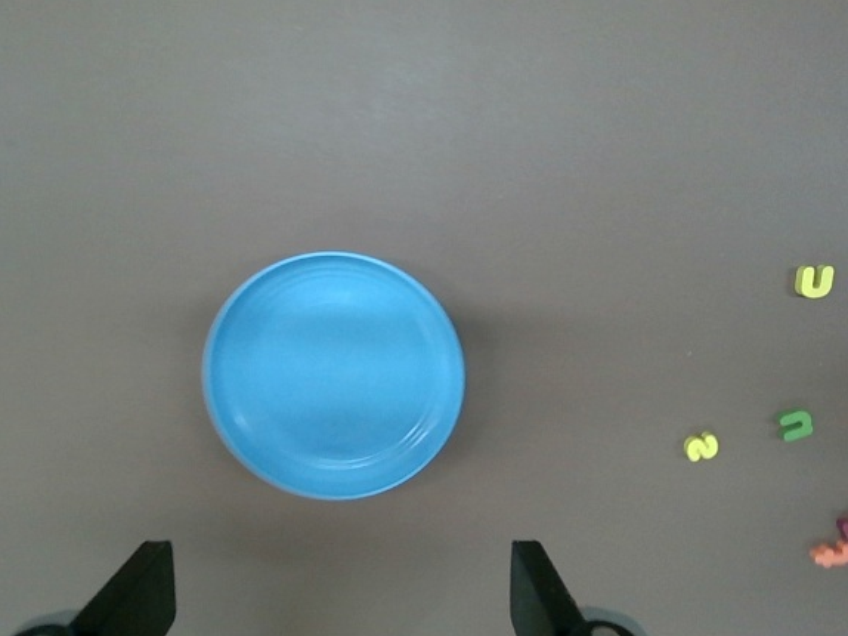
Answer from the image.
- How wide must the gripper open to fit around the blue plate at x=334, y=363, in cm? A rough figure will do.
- approximately 20 cm
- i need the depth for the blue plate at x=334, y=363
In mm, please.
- approximately 450 mm
